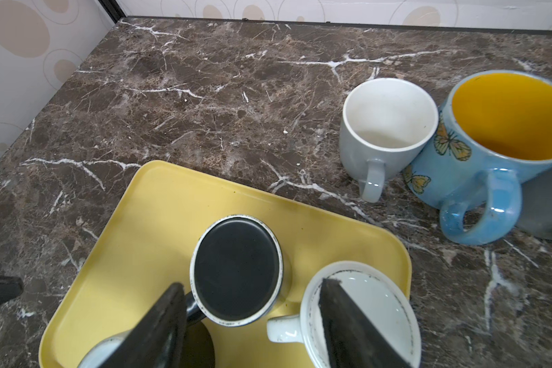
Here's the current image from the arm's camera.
Looking from the camera, should the label 'the glossy blue mug seen at (508,131) is on the right of the white mug seen at (390,114)' be rejected? Answer: no
If you sort the white mug seen at (390,114) and the glossy blue mug seen at (508,131) by x ascending, which is at index 0, the glossy blue mug seen at (508,131) or the white mug seen at (390,114)? Answer: the white mug
